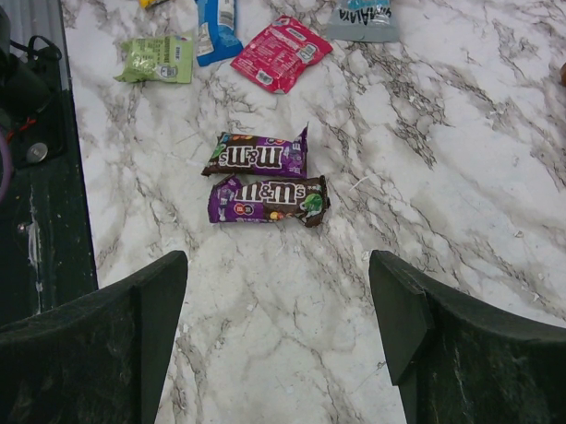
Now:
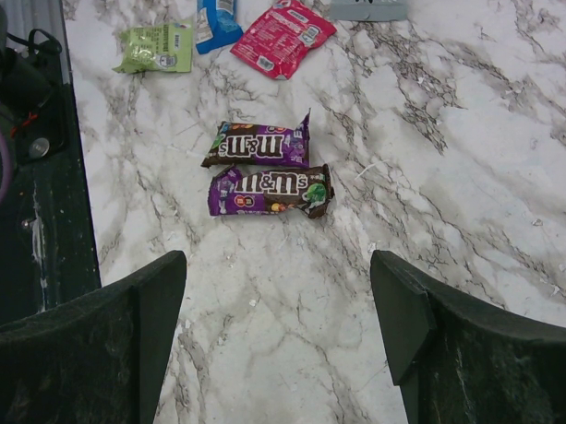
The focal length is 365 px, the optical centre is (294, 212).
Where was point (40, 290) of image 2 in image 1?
[35, 294]
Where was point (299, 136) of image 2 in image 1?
[297, 149]
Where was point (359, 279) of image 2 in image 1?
[353, 286]
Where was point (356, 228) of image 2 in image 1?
[351, 236]
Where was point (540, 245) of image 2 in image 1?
[521, 255]
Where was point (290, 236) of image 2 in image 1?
[287, 244]
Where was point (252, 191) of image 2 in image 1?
[252, 199]
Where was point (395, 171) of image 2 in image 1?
[388, 184]
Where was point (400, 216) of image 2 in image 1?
[392, 226]
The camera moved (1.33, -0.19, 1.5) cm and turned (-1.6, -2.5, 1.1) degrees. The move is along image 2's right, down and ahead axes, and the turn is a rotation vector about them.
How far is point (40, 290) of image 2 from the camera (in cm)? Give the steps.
Same point in image 1: (35, 294)
Lens distortion: small
With the camera's turn undone = (35, 294) rotated by (1.6, 2.5, -1.1) degrees = (61, 286)
Parallax in x = 61 − 40 = 21 px
Pixels from centre = 61 − 294 = -233 px
Depth = (focal length × move right − pixels from centre × move ahead) / parallax = (365 × 1.33 − (-233) × 1.5) / 21 = (485.45 − (-349.5)) / 21 = 834.95 / 21 = 39.8 cm
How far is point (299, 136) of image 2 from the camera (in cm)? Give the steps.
Same point in image 1: (297, 149)
Lens distortion: small
With the camera's turn undone = (297, 149) rotated by (1.6, 2.5, -1.1) degrees = (312, 138)
Parallax in x = 312 − 299 = 13 px
Pixels from centre = 312 − 294 = 18 px
Depth = (focal length × move right − pixels from centre × move ahead) / parallax = (365 × 1.33 − 18 × 1.5) / 13 = (485.45 − 27) / 13 = 458.45 / 13 = 35.3 cm
